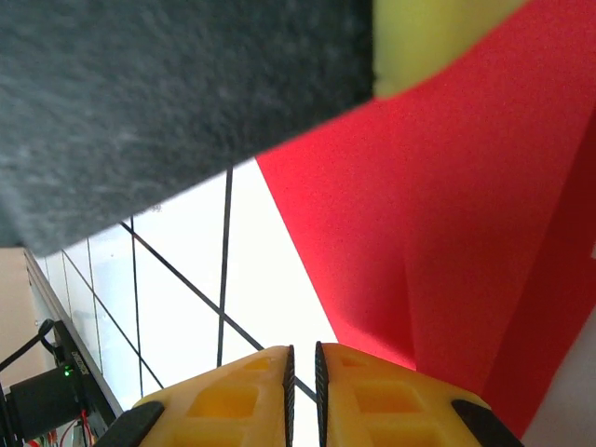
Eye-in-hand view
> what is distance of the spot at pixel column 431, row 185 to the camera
8.4 cm
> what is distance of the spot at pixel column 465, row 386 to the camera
8.9 cm
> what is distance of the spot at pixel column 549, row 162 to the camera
6.7 cm
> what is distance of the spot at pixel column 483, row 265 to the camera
7.9 cm
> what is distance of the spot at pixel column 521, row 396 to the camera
8.0 cm
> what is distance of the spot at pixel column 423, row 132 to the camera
8.2 cm
